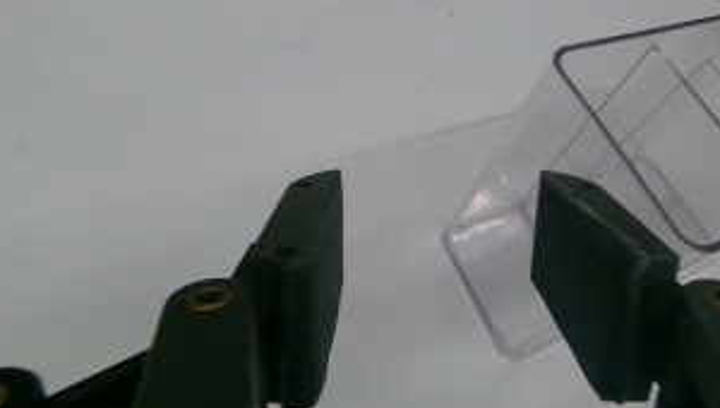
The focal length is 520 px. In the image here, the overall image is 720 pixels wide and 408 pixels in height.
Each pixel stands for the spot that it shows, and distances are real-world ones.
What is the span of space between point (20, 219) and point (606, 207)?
19.3 cm

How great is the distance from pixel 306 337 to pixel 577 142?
8.7cm

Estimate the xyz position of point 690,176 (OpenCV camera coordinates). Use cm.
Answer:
(15.0, -1.3, 22.4)

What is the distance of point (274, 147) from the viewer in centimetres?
22.4

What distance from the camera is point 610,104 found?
0.17m

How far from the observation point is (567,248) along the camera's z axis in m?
0.09

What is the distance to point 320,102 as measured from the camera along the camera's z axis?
0.24 meters

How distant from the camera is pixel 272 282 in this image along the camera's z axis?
78 millimetres

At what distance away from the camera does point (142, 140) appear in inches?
8.50

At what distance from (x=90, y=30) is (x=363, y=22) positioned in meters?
0.12

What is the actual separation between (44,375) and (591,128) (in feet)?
0.58

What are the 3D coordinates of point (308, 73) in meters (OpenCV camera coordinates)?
(-0.023, -0.061, 0.247)

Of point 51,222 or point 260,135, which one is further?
point 260,135

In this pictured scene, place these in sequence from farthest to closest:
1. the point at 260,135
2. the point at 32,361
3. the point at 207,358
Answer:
the point at 260,135 → the point at 32,361 → the point at 207,358

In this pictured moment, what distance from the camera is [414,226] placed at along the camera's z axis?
0.708 feet

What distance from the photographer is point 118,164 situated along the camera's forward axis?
20.9 centimetres

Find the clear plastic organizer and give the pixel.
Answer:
[668, 162]

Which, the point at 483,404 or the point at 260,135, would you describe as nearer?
the point at 483,404
